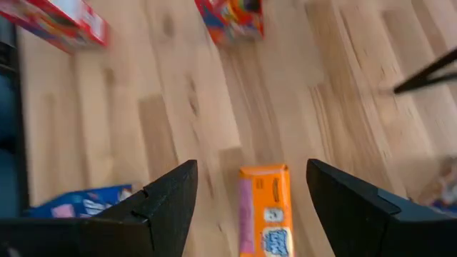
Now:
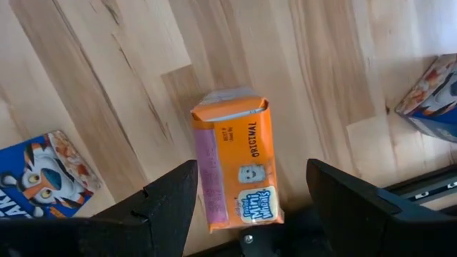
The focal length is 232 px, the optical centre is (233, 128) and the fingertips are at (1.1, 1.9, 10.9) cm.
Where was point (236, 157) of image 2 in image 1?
[264, 200]
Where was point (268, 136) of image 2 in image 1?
[287, 190]
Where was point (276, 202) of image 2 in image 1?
[291, 244]
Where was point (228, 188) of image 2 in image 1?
[256, 224]
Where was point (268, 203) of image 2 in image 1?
[285, 242]
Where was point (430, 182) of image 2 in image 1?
out of view
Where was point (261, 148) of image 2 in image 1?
[281, 196]
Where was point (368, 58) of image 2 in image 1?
[383, 151]
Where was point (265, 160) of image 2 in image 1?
[284, 206]
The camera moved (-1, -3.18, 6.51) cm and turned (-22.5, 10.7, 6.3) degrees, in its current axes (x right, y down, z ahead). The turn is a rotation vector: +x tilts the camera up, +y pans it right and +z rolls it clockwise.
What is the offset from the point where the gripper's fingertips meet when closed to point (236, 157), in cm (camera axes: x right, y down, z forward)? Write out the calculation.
Same point in image 1: (264, 200)
Lens distortion: small
With the camera's turn undone = (264, 200) rotated by (22.5, -10.7, -6.3) degrees = (222, 105)
Disparity in y = 105 - 157 = -52 px
Pixels from centre = 105 - 128 = -23 px
Depth = (focal length * move down - pixels from centre * move ahead) / disparity = (232 * (-3.18) - (-23) * 6.51) / (-52) = (-737.76 - (-149.73)) / (-52) = -588.03 / (-52) = 11.3 cm
Right of the camera = (x - centre x) * depth / focal length = (236 - 233) * 11.3 / 232 = 0.1 cm
Down from the camera = (y - centre y) * depth / focal length = (157 - 128) * 11.3 / 232 = 1.4 cm
Offset = (right, down, depth) - fingertips = (0.1, 1.4, 11.3) - (1.1, 1.9, 10.9) = (-1.0, -0.5, 0.4) cm
Between the fingers? maybe
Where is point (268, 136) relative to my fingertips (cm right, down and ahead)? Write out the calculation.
Same point in image 1: (287, 190)
Lens distortion: small
With the camera's turn undone = (287, 190) rotated by (22.5, -10.7, -6.3) degrees = (243, 93)
Disparity in y = 93 - 136 = -43 px
Pixels from centre = 93 - 128 = -35 px
Depth = (focal length * move down - pixels from centre * move ahead) / disparity = (232 * (-3.18) - (-35) * 6.51) / (-43) = (-737.76 - (-227.85)) / (-43) = -509.91 / (-43) = 11.9 cm
Right of the camera = (x - centre x) * depth / focal length = (268 - 233) * 11.9 / 232 = 1.8 cm
Down from the camera = (y - centre y) * depth / focal length = (136 - 128) * 11.9 / 232 = 0.4 cm
Offset = (right, down, depth) - fingertips = (1.8, 0.4, 11.9) - (1.1, 1.9, 10.9) = (0.7, -1.5, 1.0) cm
Between the fingers? maybe
